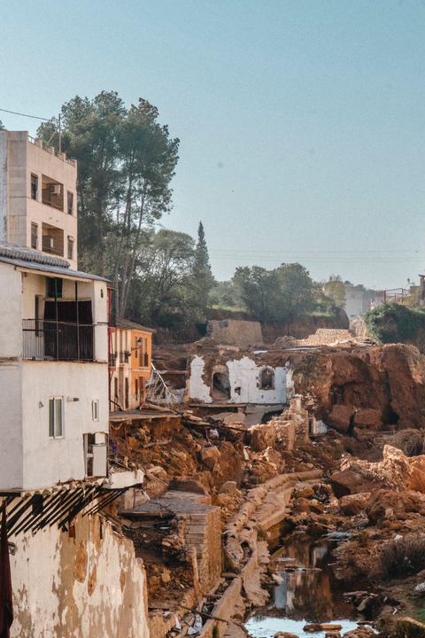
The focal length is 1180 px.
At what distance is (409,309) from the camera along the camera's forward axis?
262 ft

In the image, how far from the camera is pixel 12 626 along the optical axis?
2173cm

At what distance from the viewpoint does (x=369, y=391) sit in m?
72.5

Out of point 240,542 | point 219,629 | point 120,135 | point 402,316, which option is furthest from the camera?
point 402,316

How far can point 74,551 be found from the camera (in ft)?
80.7

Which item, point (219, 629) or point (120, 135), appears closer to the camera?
point (219, 629)

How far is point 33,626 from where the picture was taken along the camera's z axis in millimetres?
22456

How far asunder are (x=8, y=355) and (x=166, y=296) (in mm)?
56430

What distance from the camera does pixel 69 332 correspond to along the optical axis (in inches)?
923

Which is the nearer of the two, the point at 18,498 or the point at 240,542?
the point at 18,498

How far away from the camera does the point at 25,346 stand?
21.5 m

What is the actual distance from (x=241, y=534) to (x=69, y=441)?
2186cm

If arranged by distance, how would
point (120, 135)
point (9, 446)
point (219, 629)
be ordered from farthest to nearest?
point (120, 135) → point (219, 629) → point (9, 446)

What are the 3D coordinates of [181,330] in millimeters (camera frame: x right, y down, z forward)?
(-2080, 807, 78089)

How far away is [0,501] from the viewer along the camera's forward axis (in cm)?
2102

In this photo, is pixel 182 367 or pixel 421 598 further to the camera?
pixel 182 367

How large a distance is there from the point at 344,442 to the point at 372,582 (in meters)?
27.6

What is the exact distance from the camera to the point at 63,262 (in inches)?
1152

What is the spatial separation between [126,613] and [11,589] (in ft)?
19.2

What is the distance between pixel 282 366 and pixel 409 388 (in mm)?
7755

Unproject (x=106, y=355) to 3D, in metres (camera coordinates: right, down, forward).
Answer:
(-2.23, 0.78, 24.84)

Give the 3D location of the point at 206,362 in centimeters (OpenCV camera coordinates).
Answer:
(-36, 268, 7204)

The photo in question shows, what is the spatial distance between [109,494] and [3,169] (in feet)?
48.2
